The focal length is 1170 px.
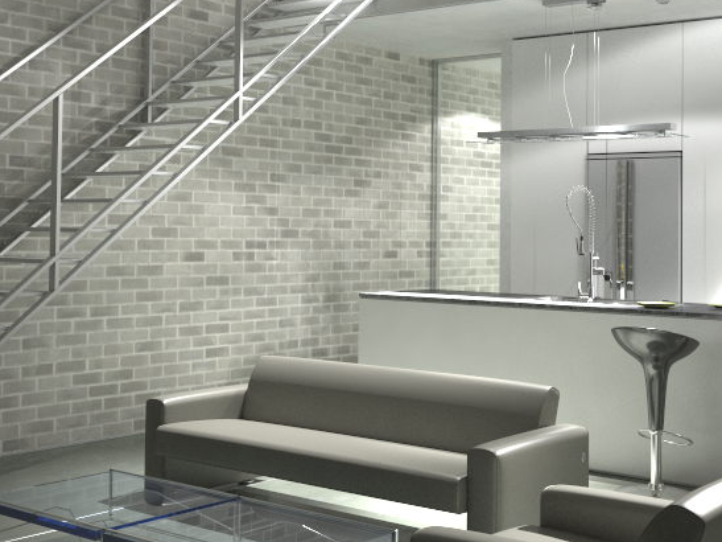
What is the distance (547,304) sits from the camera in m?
7.29

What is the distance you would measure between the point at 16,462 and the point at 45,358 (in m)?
0.70

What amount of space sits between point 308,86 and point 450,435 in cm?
442

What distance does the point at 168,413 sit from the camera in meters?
6.02

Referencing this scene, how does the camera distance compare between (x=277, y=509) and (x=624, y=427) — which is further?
(x=624, y=427)

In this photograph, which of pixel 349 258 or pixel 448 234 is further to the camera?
pixel 448 234

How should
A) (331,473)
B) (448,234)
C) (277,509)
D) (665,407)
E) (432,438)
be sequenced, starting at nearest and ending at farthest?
(277,509), (331,473), (432,438), (665,407), (448,234)

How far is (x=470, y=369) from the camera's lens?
7.63 m

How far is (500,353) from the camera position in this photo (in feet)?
24.6

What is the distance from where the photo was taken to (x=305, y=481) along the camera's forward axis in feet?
17.6

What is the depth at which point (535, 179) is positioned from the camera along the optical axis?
9455 millimetres

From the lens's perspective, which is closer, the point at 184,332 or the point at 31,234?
the point at 31,234

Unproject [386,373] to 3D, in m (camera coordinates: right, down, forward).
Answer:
(0.12, 0.52, 6.01)

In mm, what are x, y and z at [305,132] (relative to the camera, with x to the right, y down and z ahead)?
(-446, -1109, 9354)

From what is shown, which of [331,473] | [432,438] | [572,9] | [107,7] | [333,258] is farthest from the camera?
[333,258]

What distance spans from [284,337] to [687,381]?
346 centimetres

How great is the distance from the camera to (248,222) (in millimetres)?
8850

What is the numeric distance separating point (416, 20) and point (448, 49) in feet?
4.78

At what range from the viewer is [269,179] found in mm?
9030

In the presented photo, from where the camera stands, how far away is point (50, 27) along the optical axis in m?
7.29

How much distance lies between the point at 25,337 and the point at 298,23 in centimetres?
307

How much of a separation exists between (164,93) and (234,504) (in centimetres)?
393

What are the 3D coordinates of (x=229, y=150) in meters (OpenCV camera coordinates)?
(-0.98, -0.90, 8.65)
